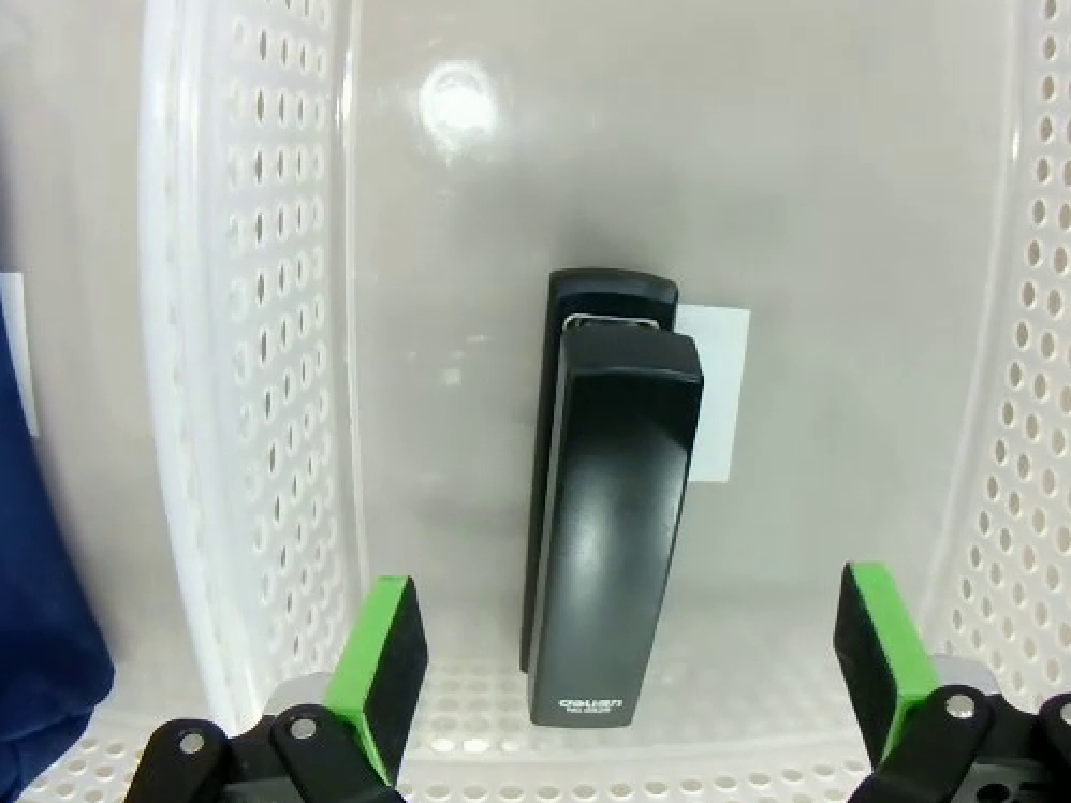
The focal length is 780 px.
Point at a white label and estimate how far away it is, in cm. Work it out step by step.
Pixel: (720, 329)
Edge pixels: (697, 482), (713, 307)
Apparent size = √((713 - 697)² + (482 - 307)²) = 176 px
Physical size ≈ 5.0 cm
Depth = focal length · physical size / apparent size = 780 · 5.0 / 176 = 22.2 cm
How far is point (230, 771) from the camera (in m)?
0.086
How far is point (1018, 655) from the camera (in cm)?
19.9
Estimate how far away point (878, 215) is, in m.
0.203
